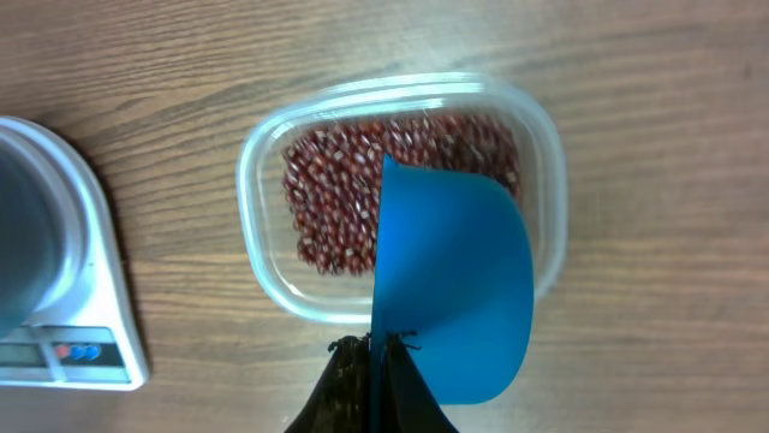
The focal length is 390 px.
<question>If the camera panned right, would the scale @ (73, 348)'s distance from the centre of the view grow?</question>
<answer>yes</answer>
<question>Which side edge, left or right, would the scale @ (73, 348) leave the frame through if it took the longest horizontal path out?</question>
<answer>right</answer>
